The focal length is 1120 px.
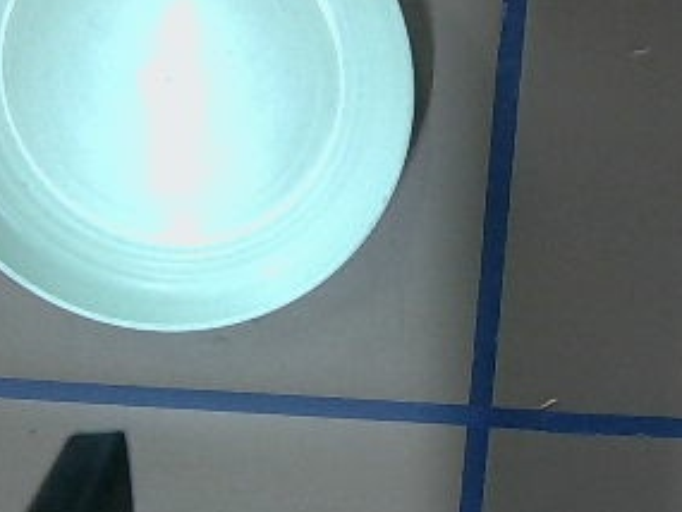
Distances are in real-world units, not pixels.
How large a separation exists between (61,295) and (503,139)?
19.2 cm

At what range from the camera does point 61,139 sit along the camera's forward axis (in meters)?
0.460

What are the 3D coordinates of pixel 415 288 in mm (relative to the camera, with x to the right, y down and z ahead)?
(32, 14, 478)

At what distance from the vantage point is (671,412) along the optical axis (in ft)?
1.604

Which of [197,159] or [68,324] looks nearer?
[197,159]

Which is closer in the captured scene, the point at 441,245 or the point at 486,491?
the point at 441,245

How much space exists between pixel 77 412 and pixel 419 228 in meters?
0.176

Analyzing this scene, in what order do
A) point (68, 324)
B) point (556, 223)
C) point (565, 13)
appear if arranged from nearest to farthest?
point (565, 13) → point (556, 223) → point (68, 324)

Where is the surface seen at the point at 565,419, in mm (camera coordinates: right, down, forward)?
(99, 72, 493)

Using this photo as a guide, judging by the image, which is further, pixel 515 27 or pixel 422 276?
pixel 422 276

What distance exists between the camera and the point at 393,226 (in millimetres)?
469

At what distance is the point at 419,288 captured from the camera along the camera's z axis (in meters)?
0.477

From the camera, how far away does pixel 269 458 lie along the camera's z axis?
20.10 inches

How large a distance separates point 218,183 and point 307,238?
0.043 metres

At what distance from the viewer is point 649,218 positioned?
45.9cm

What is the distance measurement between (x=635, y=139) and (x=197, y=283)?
0.622ft

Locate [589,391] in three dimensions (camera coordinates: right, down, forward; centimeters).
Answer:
(10.8, 5.9, 48.8)

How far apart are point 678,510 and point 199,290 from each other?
0.235 meters

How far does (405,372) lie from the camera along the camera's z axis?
491 mm

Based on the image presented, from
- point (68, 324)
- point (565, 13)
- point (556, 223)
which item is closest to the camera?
point (565, 13)

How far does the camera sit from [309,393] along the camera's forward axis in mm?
498

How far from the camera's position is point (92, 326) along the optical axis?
0.494m

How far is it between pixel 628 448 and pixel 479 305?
95mm
